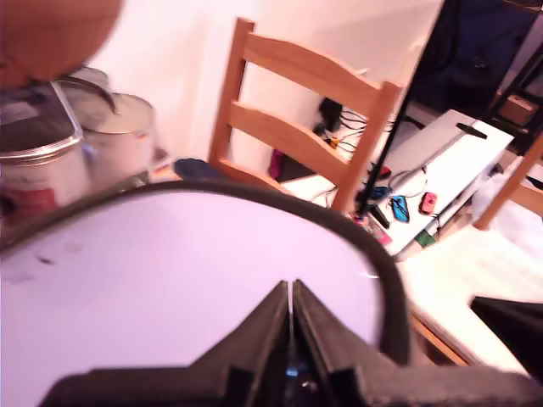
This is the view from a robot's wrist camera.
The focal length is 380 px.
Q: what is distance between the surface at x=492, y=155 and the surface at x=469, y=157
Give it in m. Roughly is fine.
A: Somewhere around 0.16 meters.
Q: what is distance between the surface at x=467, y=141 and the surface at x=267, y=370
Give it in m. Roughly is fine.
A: Somewhere around 2.21 meters.
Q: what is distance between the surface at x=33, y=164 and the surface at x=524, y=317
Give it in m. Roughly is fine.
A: Somewhere around 0.51 meters.
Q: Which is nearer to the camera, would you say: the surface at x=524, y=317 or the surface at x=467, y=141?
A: The surface at x=524, y=317 is closest.
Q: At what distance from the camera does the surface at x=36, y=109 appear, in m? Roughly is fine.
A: Its depth is about 0.50 meters.
